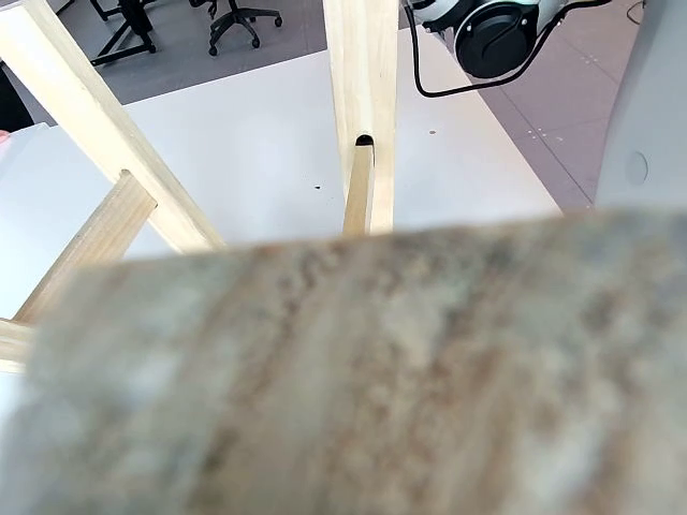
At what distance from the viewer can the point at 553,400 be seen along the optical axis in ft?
0.120

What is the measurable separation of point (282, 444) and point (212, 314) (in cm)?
2.1

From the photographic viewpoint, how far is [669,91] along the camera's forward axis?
160mm

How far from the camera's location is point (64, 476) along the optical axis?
0.121 feet

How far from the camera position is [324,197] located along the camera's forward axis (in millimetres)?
367

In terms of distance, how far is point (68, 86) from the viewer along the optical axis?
109 mm

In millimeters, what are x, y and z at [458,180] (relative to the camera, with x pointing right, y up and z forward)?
(110, 105, 347)

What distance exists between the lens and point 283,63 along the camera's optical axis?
537 millimetres

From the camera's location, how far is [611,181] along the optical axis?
0.225 metres

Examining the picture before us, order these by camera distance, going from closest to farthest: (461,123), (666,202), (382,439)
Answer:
(382,439) → (666,202) → (461,123)

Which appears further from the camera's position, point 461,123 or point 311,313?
point 461,123

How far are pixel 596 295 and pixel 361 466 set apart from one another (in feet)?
0.122

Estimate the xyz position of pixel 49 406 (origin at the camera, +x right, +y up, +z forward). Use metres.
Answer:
(-0.039, -0.016, 0.041)

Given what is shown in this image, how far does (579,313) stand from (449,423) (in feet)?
0.075

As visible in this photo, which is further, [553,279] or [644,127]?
[644,127]

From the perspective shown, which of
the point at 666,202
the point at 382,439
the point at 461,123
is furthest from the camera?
the point at 461,123

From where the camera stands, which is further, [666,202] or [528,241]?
[666,202]

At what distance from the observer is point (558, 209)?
0.312 metres

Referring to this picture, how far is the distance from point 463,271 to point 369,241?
1.4 cm

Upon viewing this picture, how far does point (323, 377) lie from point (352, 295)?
0.46 inches

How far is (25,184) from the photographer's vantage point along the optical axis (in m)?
0.490

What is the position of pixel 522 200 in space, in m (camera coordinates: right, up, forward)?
(0.164, 0.078, 0.321)
